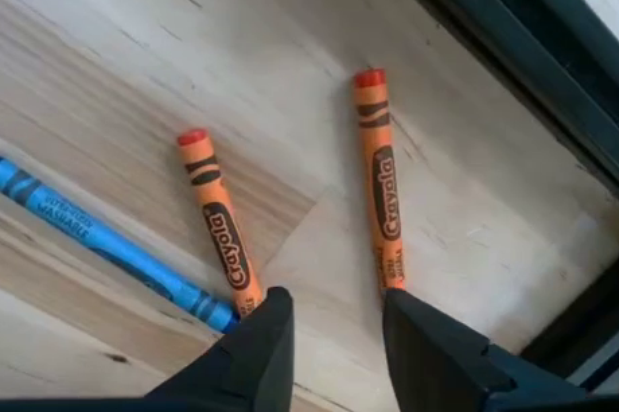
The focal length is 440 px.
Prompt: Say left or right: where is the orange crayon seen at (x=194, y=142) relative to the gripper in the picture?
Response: Left

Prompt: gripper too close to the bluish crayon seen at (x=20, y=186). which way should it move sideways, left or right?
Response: Right

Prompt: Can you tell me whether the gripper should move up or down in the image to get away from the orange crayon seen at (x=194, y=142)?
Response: Down

